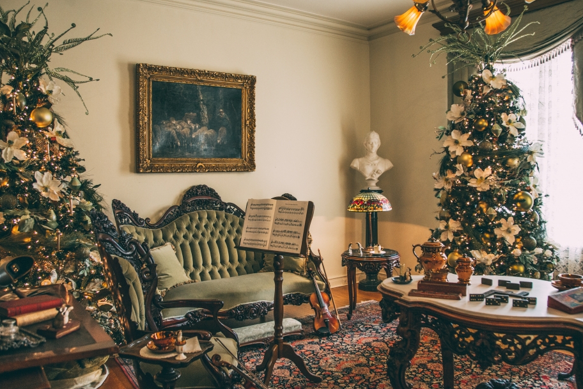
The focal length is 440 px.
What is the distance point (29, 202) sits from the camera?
310 centimetres

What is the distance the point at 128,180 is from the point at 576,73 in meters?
4.37

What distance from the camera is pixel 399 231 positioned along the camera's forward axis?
19.0 feet

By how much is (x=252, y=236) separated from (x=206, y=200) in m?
2.02

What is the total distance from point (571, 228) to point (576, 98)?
3.99ft

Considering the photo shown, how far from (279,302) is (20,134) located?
2157mm

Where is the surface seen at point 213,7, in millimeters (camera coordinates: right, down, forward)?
(-860, -2070, 4883)

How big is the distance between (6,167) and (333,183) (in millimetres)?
3854

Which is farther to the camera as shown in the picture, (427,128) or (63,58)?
(427,128)

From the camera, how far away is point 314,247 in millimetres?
5708

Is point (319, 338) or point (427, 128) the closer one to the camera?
point (319, 338)

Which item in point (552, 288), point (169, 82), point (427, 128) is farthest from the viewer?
point (427, 128)

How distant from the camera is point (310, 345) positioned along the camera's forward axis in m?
3.83

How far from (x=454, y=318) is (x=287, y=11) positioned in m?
4.25

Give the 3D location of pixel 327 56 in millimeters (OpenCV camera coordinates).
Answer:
(475, -1814, 5832)

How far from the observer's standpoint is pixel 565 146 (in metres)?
4.30

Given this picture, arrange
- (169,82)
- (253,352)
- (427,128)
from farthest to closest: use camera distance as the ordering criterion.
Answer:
1. (427,128)
2. (169,82)
3. (253,352)

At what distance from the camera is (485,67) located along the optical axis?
4011mm

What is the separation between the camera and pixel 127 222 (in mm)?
4317

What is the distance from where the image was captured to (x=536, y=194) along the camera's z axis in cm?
385

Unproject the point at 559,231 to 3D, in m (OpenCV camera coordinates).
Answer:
(2.61, 0.36, 4.36)

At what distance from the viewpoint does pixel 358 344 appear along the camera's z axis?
3846 millimetres

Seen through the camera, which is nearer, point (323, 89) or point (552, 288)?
point (552, 288)
